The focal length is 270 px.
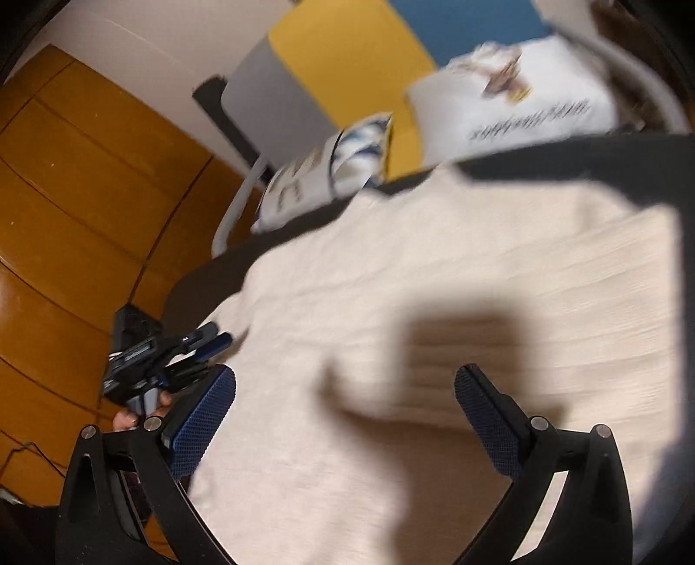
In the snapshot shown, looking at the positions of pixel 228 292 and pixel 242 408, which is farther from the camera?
pixel 228 292

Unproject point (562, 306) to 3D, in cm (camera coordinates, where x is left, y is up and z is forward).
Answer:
(-12.3, -0.8, 11.3)

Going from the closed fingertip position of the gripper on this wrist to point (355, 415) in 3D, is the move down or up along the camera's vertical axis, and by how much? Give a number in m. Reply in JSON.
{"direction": "down", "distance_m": 0.056}

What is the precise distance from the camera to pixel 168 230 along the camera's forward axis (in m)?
1.163

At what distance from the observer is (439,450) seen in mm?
136

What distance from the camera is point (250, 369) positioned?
11.06 inches

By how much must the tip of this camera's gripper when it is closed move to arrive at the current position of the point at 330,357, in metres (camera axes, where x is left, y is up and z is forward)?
(0.011, -0.018, 0.086)

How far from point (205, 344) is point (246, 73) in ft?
3.158

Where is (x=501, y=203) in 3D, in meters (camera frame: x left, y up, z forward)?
(-0.125, 0.069, 0.177)

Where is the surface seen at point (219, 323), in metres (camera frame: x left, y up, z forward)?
(0.207, -0.054, 0.413)

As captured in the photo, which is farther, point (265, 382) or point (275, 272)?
point (275, 272)

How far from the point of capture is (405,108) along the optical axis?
65.4 cm

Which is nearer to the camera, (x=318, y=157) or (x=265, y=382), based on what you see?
(x=265, y=382)

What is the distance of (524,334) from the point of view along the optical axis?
12.6 centimetres

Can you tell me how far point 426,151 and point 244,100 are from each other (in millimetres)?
753

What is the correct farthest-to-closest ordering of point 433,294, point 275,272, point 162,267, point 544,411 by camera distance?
point 162,267
point 275,272
point 433,294
point 544,411

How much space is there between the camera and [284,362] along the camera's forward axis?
0.248 meters

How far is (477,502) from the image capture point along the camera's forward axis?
10.3 centimetres

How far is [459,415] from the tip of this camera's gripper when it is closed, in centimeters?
8.0

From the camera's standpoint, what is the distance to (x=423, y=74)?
21.16 inches

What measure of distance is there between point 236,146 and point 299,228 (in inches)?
37.92

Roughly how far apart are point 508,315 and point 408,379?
0.256 ft

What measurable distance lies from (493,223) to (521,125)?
401 millimetres

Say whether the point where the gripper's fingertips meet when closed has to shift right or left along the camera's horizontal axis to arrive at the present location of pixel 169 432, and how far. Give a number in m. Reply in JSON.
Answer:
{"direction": "left", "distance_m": 0.055}

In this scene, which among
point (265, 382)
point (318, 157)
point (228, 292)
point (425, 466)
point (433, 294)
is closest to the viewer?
point (425, 466)

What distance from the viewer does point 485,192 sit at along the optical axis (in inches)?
7.50

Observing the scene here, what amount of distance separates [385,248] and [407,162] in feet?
1.648
